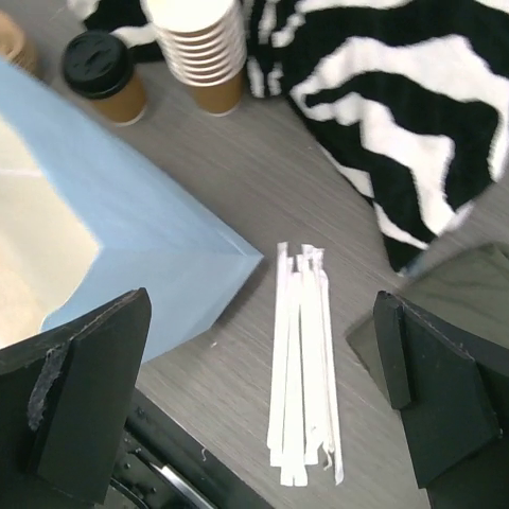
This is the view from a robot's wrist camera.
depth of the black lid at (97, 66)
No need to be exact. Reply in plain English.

Close to 48 centimetres.

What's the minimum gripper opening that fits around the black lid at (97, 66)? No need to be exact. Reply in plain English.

8 centimetres

